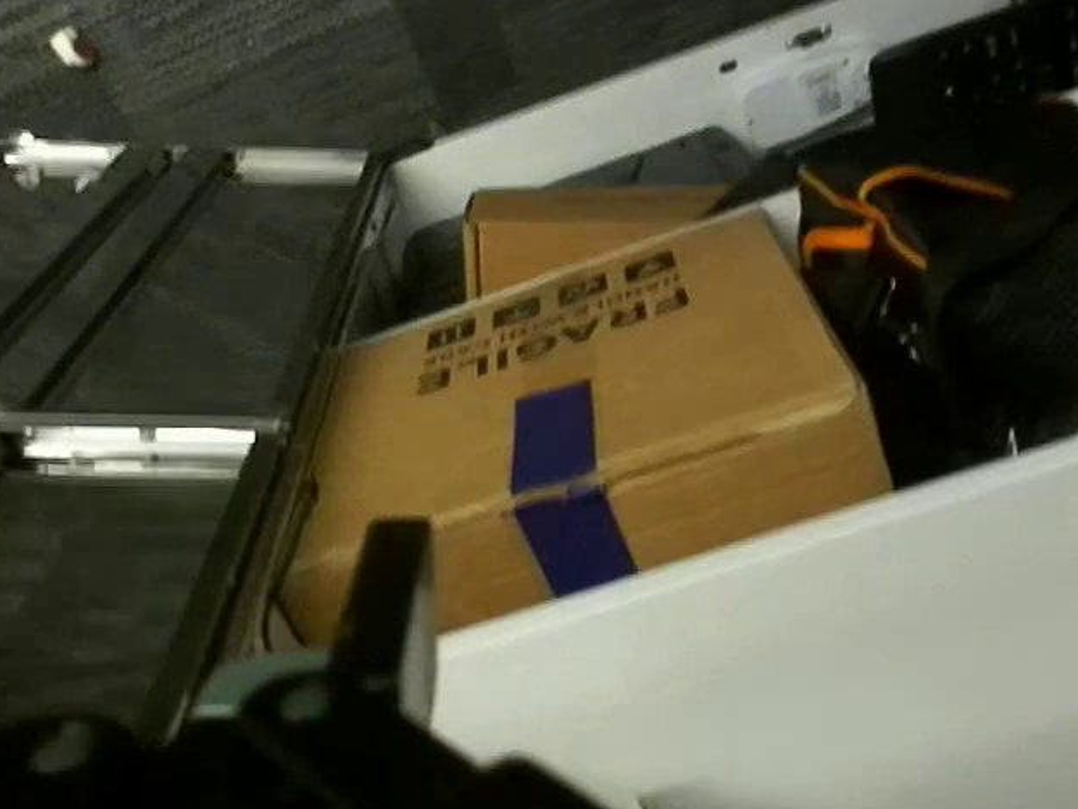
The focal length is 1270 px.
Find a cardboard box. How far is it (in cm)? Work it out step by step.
Pixel: (727, 361)
Edges: (308, 509), (839, 341)
Size in the image = √((839 - 308)² + (509 - 341)²) = 557 px
Actual size ≈ 31.6 cm
Distance from the camera = focal length · actual size / size in the image = 1270 · 31.6 / 557 = 72.1 cm
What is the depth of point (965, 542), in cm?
55.8
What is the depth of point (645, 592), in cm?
57.2
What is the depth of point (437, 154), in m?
1.378
